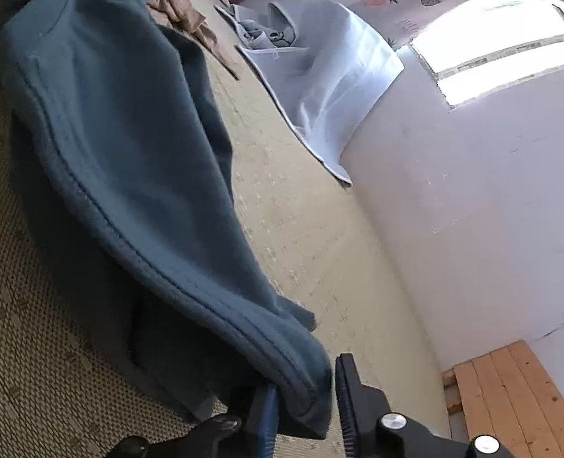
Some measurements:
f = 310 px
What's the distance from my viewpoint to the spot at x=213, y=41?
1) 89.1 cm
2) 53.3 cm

2

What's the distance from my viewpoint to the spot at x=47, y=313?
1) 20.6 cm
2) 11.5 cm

2

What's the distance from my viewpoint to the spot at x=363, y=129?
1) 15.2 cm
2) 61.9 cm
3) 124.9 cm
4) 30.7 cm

3

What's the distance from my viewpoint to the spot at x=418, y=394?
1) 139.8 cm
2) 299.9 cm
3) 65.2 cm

3

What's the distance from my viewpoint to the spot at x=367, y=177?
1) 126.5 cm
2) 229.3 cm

1

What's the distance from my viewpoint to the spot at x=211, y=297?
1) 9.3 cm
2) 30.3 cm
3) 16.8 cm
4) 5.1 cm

1

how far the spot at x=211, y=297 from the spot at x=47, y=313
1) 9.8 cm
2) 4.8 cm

1

